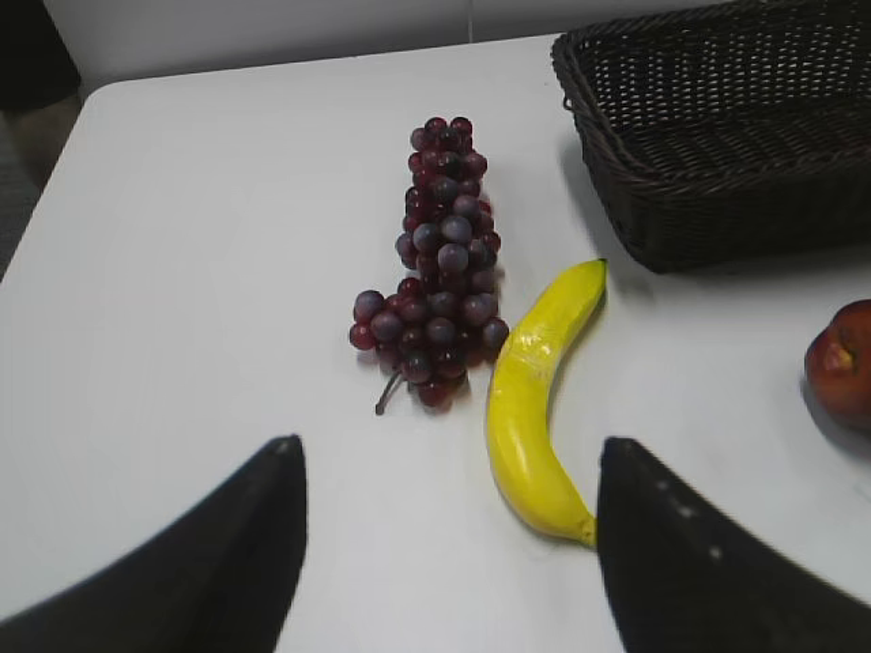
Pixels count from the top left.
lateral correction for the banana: 4.5 centimeters right
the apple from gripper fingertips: 27.5 centimeters
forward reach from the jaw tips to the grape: 27.1 centimeters
